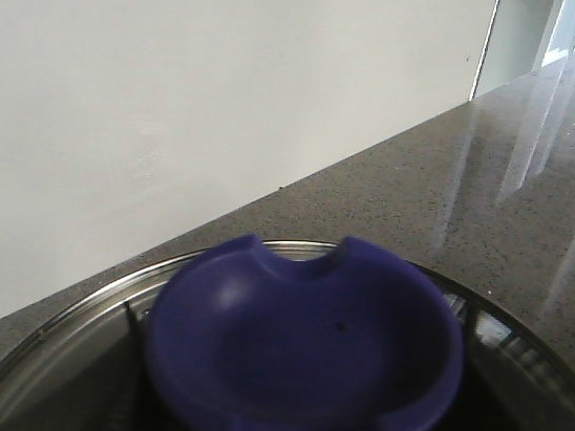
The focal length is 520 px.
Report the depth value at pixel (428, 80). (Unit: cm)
59.4 centimetres

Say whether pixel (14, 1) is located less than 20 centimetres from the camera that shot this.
No

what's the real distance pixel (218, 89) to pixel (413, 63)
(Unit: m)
0.263 metres

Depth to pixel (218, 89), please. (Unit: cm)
38.6 centimetres

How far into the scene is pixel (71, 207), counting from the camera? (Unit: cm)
35.0 centimetres

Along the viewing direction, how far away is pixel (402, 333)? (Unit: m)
0.091 metres

